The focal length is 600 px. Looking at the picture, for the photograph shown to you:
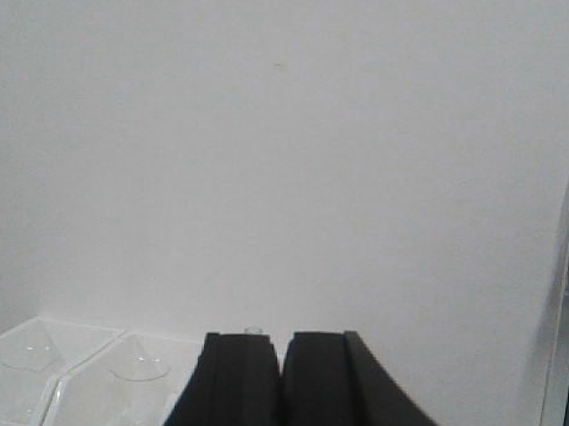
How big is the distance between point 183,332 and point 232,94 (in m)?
0.363

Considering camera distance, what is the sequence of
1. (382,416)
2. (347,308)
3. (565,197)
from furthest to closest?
1. (347,308)
2. (565,197)
3. (382,416)

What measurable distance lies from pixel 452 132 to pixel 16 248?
678 mm

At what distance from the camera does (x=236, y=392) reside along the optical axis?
0.303ft

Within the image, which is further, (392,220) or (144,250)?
(144,250)

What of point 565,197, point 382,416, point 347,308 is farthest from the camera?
point 347,308

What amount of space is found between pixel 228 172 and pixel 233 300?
0.190 metres

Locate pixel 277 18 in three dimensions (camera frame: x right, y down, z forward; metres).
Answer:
(-0.009, -0.263, 0.821)

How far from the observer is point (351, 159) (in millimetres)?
827

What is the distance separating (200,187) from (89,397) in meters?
0.320

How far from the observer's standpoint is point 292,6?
81.5 cm

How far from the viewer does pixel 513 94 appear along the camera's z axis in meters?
0.775

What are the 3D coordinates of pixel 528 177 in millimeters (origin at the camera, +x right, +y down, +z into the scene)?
(313, -46, 783)

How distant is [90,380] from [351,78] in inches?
20.78

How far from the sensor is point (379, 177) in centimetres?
82.3

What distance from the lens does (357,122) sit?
81.9 centimetres

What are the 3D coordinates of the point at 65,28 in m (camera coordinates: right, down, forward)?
(-0.318, -0.268, 0.882)

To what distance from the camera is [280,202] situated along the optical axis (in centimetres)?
85.5

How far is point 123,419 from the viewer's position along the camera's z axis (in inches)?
31.48

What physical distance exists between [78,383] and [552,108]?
27.28 inches

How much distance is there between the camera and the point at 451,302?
0.823 meters

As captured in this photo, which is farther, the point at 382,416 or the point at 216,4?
the point at 216,4
